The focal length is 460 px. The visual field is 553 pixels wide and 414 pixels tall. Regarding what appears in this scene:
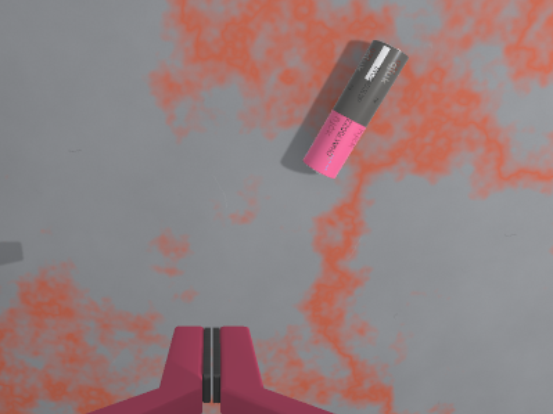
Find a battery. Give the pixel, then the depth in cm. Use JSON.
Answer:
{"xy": [355, 108], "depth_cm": 21.6}

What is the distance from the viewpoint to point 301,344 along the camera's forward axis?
0.282 meters

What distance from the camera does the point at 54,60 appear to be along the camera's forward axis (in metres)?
0.206

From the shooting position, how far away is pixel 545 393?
0.315 metres

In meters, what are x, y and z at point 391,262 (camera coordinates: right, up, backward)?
(0.063, -0.031, -0.268)

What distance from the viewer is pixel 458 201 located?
25.9 centimetres

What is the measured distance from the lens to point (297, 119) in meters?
0.232

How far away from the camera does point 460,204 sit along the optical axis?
10.24 inches

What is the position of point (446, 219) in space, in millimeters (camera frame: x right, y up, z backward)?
(91, -6, -262)

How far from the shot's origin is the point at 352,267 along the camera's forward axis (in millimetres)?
267

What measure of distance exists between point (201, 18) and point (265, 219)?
10.8 centimetres

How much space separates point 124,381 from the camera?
0.910 ft
